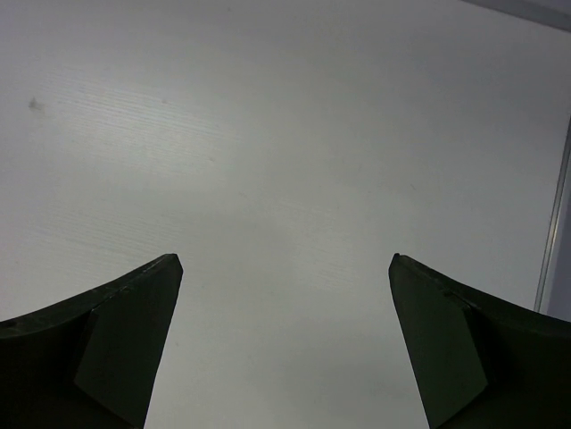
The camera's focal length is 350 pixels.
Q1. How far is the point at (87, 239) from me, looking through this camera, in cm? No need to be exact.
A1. 38

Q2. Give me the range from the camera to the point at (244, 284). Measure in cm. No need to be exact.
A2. 39

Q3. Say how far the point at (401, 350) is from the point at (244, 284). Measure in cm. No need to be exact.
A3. 19

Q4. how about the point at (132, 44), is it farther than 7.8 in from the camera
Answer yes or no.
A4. Yes.

